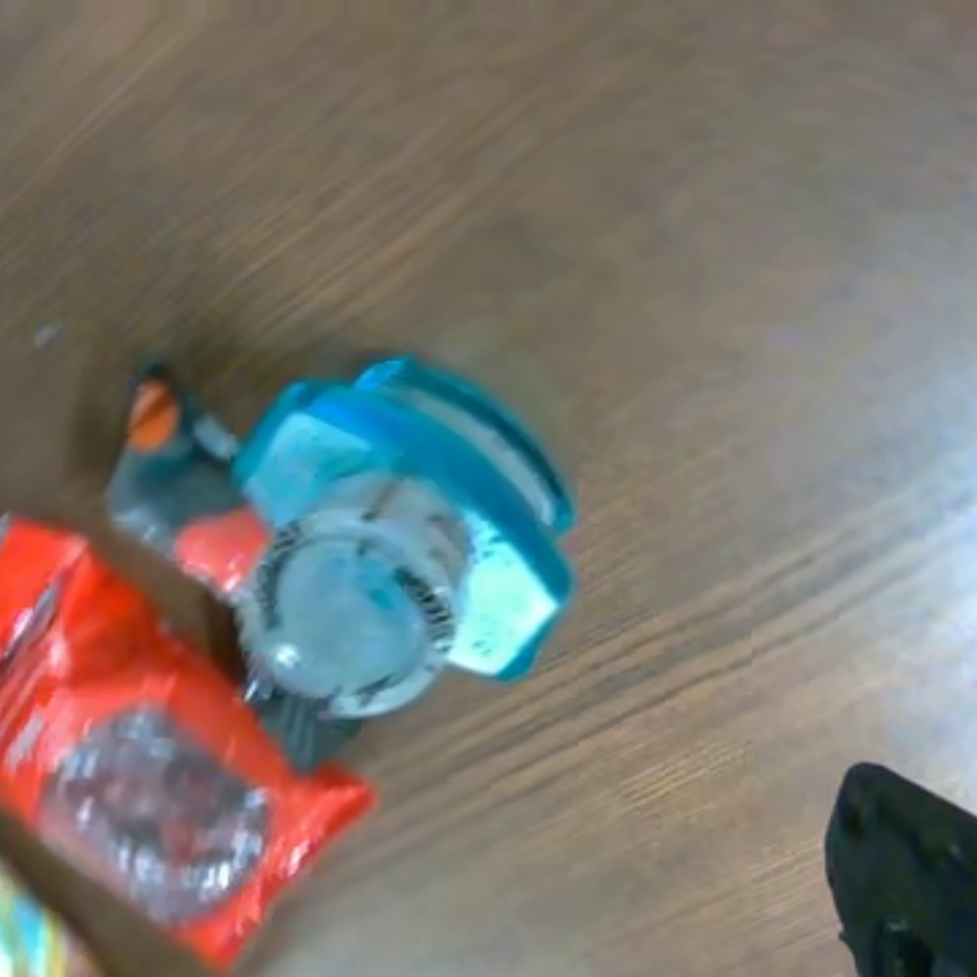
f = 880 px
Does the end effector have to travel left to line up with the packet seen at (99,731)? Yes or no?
Yes
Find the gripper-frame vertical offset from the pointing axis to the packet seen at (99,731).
Move the gripper 130 mm down.
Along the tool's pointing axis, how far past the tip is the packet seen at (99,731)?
The packet seen at (99,731) is 165 mm ahead.
